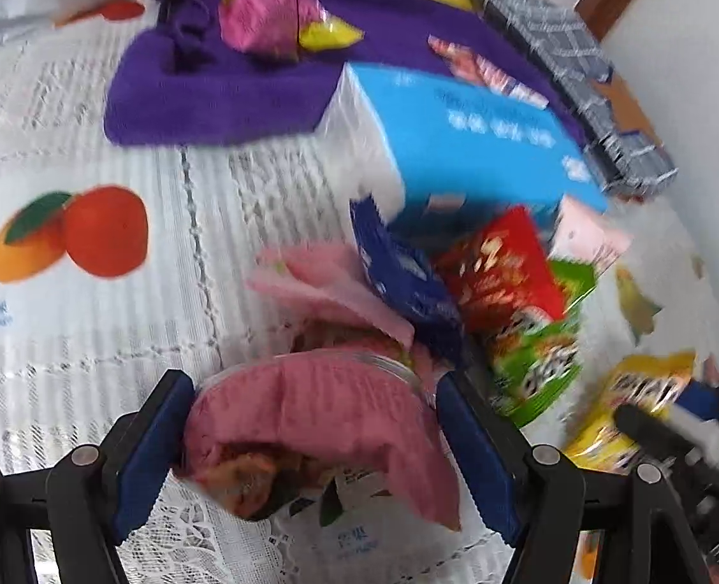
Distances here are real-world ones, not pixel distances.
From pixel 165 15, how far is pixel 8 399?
24.4cm

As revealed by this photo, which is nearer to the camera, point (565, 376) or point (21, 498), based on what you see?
point (21, 498)

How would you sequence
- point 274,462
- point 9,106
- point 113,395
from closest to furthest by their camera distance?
point 274,462 → point 113,395 → point 9,106

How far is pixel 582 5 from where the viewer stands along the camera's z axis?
48.6 centimetres

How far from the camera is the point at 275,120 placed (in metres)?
0.188

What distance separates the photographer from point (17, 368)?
0.358ft

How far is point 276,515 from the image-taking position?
12.2 cm

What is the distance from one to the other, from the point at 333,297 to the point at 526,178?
117 millimetres

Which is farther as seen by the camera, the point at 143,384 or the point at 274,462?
the point at 143,384

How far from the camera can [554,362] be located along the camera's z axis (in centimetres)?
17.0

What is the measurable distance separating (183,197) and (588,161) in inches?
14.32

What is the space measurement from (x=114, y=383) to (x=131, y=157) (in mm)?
116

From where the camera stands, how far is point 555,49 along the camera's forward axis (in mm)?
413

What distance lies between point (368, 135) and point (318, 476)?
0.133 metres

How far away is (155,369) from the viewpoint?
134 mm

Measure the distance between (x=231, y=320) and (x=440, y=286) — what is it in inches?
3.29

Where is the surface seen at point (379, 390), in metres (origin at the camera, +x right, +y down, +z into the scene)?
(0.005, 0.025, 0.098)

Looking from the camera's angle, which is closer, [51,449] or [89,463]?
[89,463]

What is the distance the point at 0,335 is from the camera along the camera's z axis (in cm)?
11.0

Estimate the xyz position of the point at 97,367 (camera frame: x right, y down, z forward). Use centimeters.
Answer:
(-10.0, 3.1, 12.5)

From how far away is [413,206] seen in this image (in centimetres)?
14.5

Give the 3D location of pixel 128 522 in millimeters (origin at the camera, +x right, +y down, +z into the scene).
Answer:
(-44, 47, 58)

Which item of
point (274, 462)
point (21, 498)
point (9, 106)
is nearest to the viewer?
point (21, 498)
